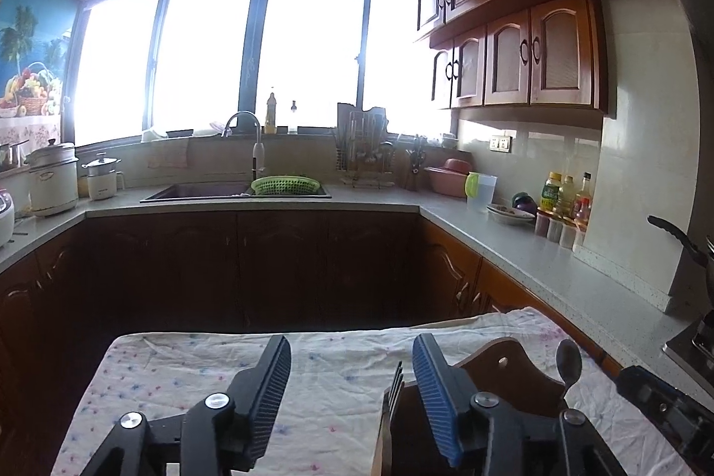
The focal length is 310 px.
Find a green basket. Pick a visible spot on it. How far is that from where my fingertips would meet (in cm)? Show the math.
Where the fingertips would meet: at (348, 345), depth ≈ 13.1 cm
Green basket: at (284, 185), depth ≈ 131.3 cm
Forward = object depth - fingertip depth = 131.3 - 13.1 = 118.2 cm
Right of the fingertips ≈ -28.1 cm
Down from the fingertips ≈ -37.6 cm
Straight-line distance = √(forward² + right² + down²) = √(118.2² + (-28.1)² + (-37.6)²) = 127.2 cm
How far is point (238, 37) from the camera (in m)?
1.45
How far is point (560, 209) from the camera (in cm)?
107.6
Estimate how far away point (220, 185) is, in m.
1.59
